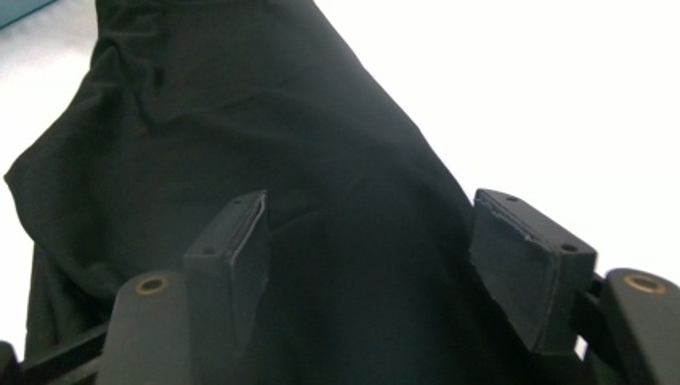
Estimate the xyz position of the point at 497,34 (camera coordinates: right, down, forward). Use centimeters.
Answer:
(10.1, -10.1, 22.1)

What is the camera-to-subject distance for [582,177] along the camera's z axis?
0.156 metres

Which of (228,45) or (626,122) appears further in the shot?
(228,45)

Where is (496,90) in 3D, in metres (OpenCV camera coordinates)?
(0.088, -0.057, 0.194)

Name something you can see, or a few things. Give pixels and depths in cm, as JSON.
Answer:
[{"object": "cloth", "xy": [241, 121], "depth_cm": 20.1}]

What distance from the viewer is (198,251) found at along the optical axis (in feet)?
0.216

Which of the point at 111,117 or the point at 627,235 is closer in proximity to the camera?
the point at 627,235

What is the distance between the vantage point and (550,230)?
74mm

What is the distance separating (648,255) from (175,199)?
21.0 centimetres

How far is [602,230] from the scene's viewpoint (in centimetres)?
14.1

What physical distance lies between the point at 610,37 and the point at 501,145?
10.7 cm

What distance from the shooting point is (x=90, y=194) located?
189 millimetres

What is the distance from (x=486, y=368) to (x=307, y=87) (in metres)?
0.167

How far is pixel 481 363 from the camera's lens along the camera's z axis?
10.4 cm

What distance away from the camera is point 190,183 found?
183 millimetres

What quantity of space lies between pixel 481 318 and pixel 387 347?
0.033 meters

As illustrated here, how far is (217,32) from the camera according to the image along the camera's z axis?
247mm

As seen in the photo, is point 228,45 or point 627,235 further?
point 228,45
